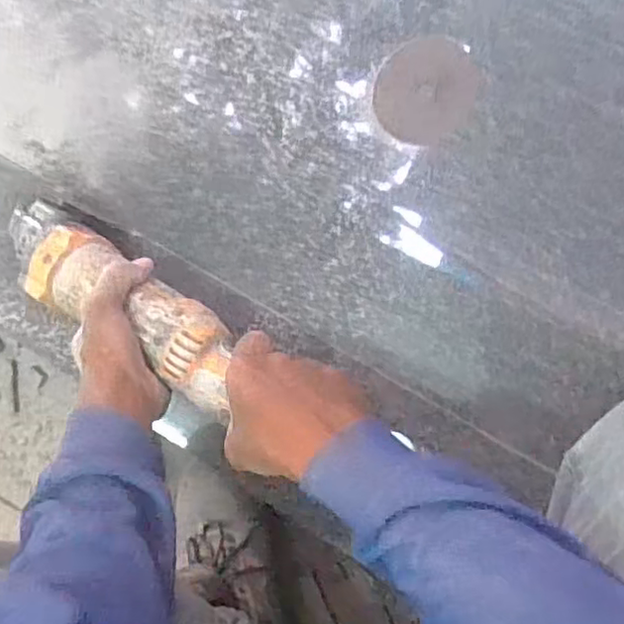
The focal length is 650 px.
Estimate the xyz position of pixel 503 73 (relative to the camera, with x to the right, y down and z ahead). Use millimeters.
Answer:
(149, -185, 517)

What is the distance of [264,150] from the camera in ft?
1.860

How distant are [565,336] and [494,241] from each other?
0.301ft

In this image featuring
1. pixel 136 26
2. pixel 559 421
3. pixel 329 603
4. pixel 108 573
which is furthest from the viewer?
pixel 329 603

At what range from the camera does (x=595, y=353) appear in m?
0.490

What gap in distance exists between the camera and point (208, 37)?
0.578 meters

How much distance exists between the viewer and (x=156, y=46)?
23.18 inches

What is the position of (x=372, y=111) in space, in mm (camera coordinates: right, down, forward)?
(50, -163, 541)

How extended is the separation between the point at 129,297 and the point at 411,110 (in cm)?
26.9

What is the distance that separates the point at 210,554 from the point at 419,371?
0.308 m

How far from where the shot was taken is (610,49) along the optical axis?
0.494 m

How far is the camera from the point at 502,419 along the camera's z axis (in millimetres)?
507

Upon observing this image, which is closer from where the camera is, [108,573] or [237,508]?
[108,573]

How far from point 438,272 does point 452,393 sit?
9.7 cm

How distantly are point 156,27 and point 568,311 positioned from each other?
0.424 meters

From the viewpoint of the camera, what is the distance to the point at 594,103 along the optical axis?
497mm

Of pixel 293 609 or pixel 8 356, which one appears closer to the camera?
pixel 293 609

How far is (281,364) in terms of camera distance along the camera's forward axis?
1.444 feet

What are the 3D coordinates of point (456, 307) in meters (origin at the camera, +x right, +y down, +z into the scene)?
(0.115, -0.003, 0.521)

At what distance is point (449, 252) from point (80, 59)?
0.381 metres

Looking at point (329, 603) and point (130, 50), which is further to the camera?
point (329, 603)

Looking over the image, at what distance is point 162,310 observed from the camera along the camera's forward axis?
19.33 inches

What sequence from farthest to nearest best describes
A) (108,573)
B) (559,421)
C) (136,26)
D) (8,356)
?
1. (8,356)
2. (136,26)
3. (559,421)
4. (108,573)
